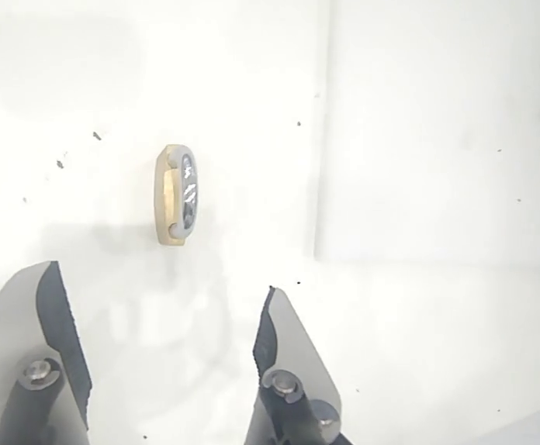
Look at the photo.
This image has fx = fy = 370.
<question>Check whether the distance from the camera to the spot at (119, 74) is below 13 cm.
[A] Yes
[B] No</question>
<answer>[B] No</answer>
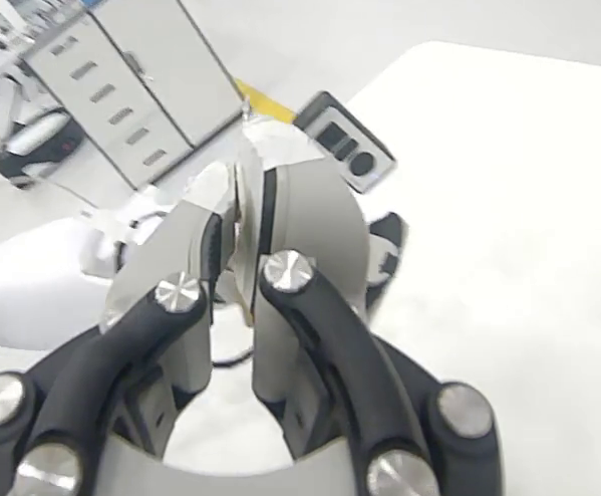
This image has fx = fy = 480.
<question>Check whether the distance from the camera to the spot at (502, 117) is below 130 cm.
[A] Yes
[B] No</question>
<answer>[A] Yes</answer>
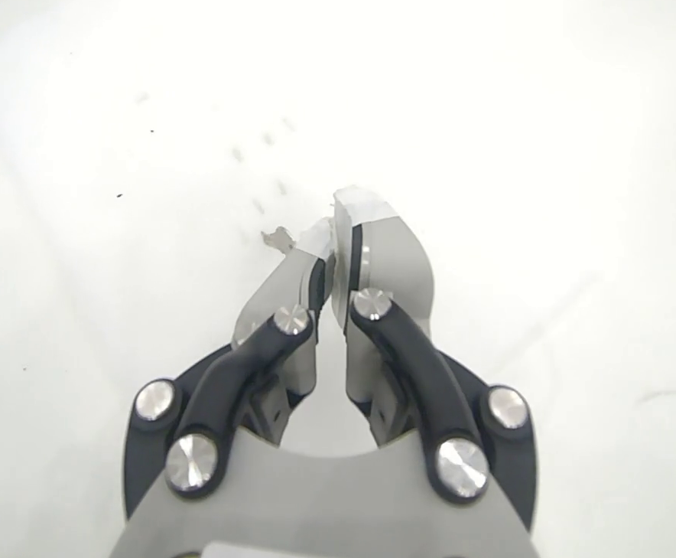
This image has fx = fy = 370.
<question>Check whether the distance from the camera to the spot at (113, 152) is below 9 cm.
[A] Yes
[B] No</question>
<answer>[B] No</answer>
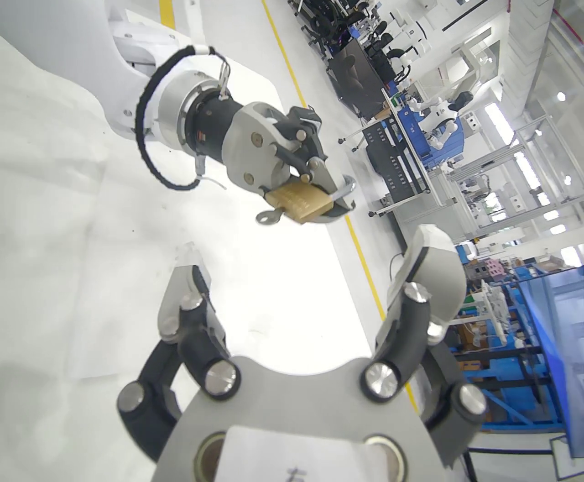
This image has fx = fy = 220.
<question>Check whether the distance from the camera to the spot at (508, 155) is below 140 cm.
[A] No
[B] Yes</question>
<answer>[A] No</answer>
